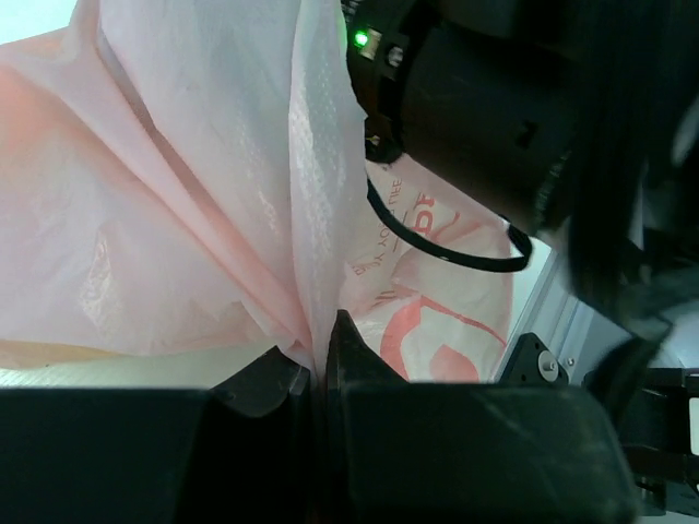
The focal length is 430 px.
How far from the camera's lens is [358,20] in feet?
0.396

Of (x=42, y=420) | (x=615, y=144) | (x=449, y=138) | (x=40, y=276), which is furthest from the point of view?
(x=40, y=276)

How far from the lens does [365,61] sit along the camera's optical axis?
0.395 ft

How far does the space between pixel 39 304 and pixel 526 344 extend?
1.235 ft

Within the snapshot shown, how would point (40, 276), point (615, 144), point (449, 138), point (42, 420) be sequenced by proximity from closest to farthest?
point (42, 420) < point (615, 144) < point (449, 138) < point (40, 276)

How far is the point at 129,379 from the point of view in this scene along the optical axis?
22.2 centimetres

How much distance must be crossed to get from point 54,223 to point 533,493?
25.2 centimetres

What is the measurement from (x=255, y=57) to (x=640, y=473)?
0.948 ft

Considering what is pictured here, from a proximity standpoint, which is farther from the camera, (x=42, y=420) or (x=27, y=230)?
(x=27, y=230)

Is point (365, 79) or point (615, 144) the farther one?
point (365, 79)

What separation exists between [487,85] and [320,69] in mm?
57

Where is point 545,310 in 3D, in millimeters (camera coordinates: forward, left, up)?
(438, -207, -43)

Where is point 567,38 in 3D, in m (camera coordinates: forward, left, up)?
(0.086, -0.045, 0.047)

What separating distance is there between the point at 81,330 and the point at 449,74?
210 mm

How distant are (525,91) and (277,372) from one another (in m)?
0.083

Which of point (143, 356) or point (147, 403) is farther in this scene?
point (143, 356)

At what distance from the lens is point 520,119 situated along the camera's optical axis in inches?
3.80

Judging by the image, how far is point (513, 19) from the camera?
0.287 ft

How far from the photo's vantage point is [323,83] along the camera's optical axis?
136mm

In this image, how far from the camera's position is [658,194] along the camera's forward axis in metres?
0.086

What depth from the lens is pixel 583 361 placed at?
44.4cm

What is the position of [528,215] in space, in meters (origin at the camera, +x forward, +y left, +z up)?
(0.107, -0.046, 0.014)

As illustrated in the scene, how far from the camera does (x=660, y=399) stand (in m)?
0.254
